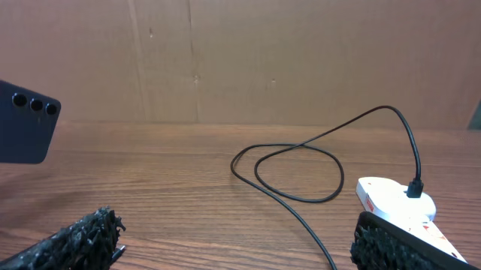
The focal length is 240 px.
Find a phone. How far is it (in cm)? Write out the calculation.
Pixel: (28, 109)
Endpoints: (30, 91), (30, 163)
Apparent size = 163 - 91 = 72 px
True size ≈ 7.6 cm
Depth = focal length · true size / apparent size = 240 · 7.6 / 72 = 25.3 cm
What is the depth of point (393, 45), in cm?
52.1
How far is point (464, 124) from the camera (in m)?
0.58
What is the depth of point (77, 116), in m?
0.68
